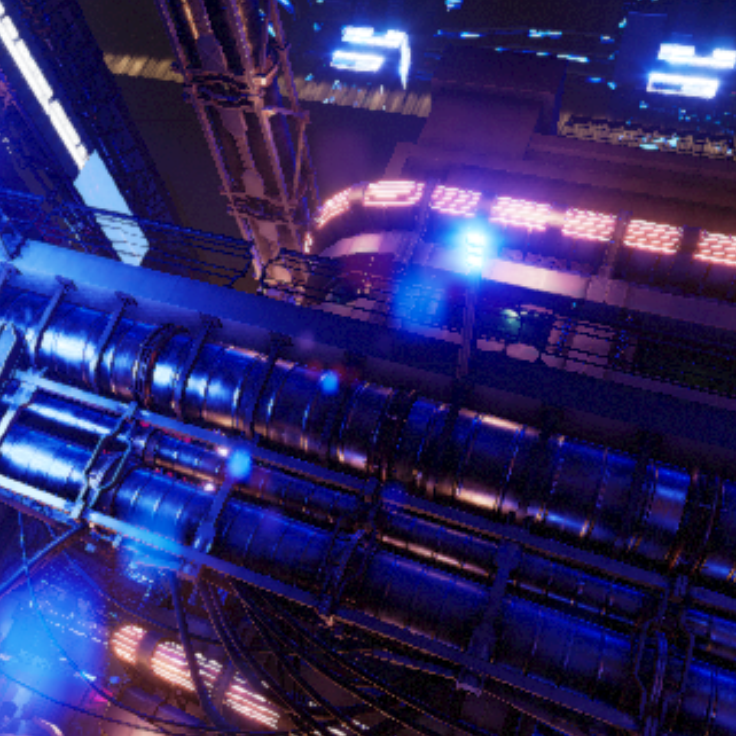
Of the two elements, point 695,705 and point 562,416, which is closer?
point 695,705

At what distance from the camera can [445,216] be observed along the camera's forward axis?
20800 millimetres

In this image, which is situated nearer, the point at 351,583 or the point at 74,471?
the point at 351,583

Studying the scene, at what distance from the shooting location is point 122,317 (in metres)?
14.9

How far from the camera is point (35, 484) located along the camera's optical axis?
13941 millimetres

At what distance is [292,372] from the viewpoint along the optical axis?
44.8ft

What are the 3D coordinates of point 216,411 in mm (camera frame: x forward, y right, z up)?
(13730, -2924, -859)

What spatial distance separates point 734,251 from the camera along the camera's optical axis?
18874 millimetres

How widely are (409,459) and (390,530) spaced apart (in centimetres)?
161

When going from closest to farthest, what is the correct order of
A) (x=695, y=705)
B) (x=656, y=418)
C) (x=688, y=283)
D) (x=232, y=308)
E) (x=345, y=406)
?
1. (x=695, y=705)
2. (x=656, y=418)
3. (x=345, y=406)
4. (x=232, y=308)
5. (x=688, y=283)

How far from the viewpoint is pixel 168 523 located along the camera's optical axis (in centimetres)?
1316

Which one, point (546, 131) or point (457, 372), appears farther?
point (546, 131)

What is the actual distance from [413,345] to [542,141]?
1392 centimetres

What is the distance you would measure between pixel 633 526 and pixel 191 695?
9932 millimetres

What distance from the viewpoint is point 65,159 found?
5830 centimetres

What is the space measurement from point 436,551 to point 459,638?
1.80m

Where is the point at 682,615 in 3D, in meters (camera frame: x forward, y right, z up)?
(11.38, 4.67, -3.77)

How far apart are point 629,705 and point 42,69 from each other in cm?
5796

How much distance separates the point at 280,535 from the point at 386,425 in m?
2.71

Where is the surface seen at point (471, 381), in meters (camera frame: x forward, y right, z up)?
(12.77, 1.70, -0.28)

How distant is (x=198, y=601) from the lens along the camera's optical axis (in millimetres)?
17515

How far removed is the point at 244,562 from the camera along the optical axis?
41.9ft

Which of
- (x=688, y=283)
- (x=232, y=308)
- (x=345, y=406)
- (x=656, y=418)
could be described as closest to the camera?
(x=656, y=418)
